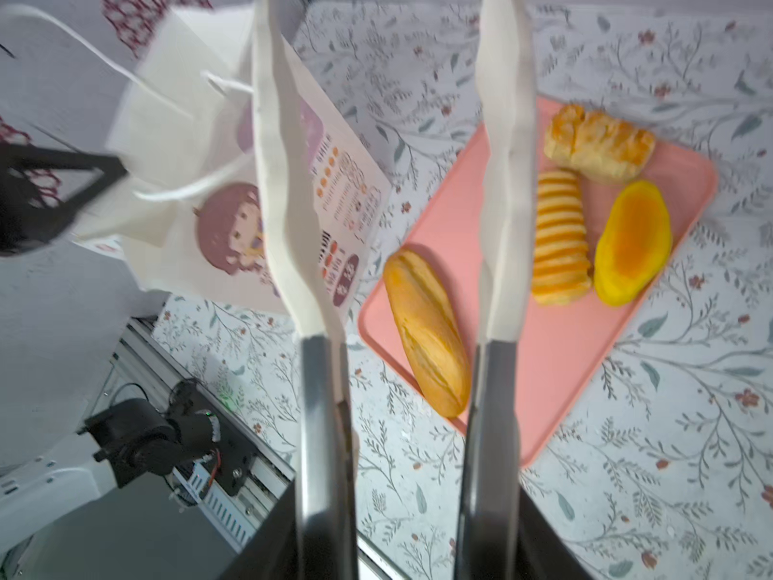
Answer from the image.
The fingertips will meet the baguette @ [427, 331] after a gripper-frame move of 28mm to the right, 123mm down and 240mm forward.
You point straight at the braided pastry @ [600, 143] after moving 213mm to the right and 56mm up.
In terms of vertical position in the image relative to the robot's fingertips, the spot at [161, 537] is further down.
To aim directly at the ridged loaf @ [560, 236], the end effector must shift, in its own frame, down.
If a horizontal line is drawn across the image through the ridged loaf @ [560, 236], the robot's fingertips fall below it.
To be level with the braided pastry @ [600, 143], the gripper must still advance 309mm.
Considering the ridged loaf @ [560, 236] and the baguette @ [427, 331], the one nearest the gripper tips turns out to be the baguette.
